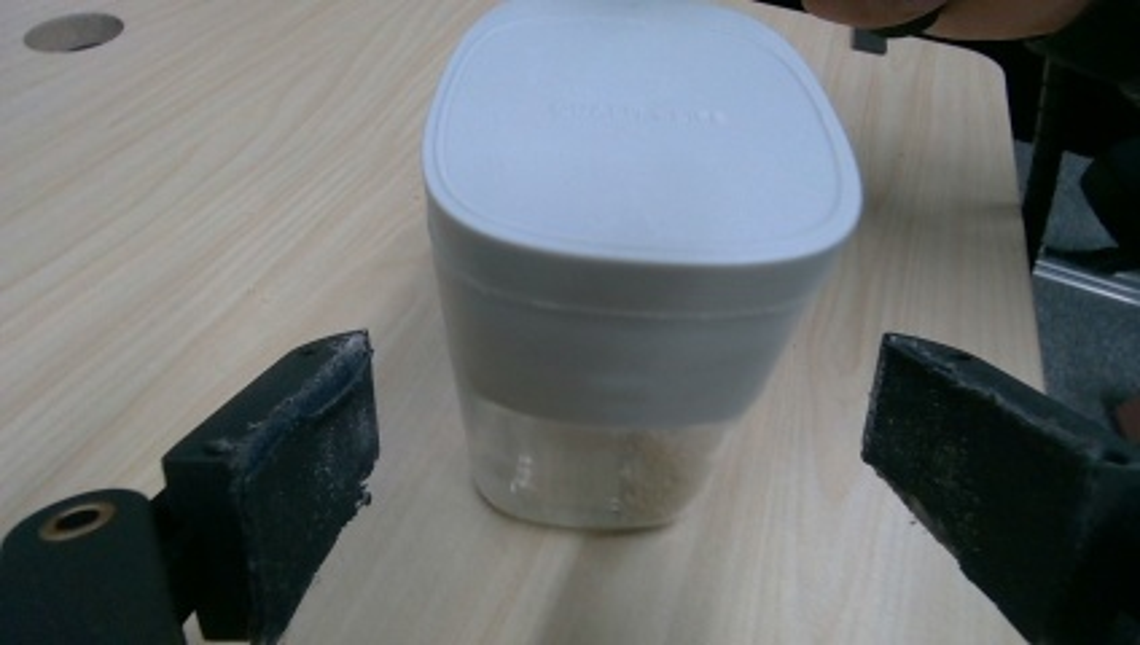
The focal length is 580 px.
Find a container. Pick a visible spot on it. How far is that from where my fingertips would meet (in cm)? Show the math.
Where the fingertips would meet: at (623, 355), depth ~ 11.2 cm
Container: at (643, 176), depth ~ 9.2 cm
Forward = object depth - fingertip depth = 9.2 - 11.2 = -2.0 cm
Right of the fingertips ~ 0.1 cm
Down from the fingertips ~ -3.0 cm
Total distance = sqrt(forward**2 + right**2 + down**2) = sqrt((-2.0)**2 + 0.1**2 + (-3.0)**2) = 3.6 cm
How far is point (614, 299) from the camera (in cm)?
8.8
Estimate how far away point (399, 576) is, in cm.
15.9
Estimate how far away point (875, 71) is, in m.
0.35
